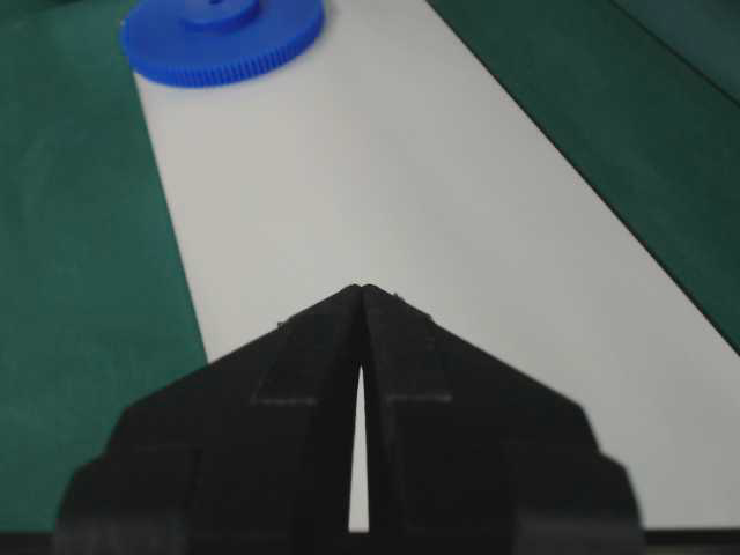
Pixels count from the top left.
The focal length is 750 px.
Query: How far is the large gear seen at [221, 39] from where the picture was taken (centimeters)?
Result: 50.5
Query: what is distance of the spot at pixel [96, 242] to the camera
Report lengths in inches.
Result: 17.3
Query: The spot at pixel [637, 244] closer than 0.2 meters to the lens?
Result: no
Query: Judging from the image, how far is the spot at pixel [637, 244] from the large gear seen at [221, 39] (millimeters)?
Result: 307
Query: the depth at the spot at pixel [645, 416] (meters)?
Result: 0.299
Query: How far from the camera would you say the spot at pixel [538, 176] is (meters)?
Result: 0.396
